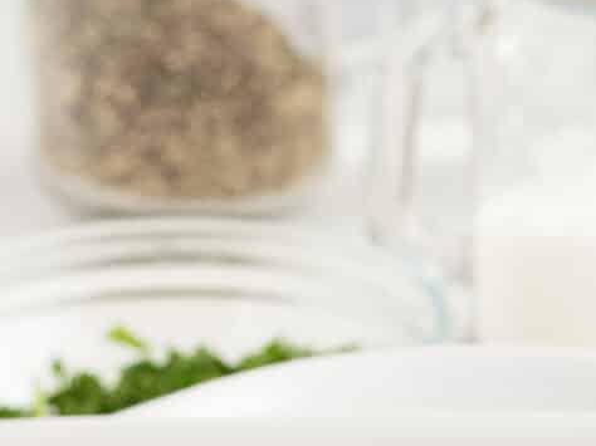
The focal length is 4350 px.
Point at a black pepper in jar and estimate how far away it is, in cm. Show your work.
Location: (170, 87)
Edge pixels: (33, 29), (325, 153)
Span in pixels = √((325 - 33)² + (153 - 29)²) = 317 px
Real span ≈ 5.8 cm
Distance from the camera = focal length × real span / span in pixels = 4350 × 5.8 / 317 = 79.6 cm
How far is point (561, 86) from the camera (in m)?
0.746
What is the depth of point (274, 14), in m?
0.821
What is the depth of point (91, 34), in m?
0.793
